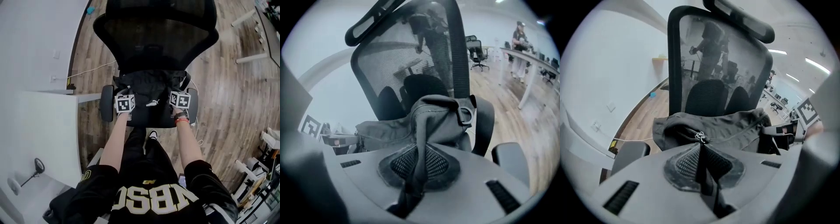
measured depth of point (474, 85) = 42.7 in
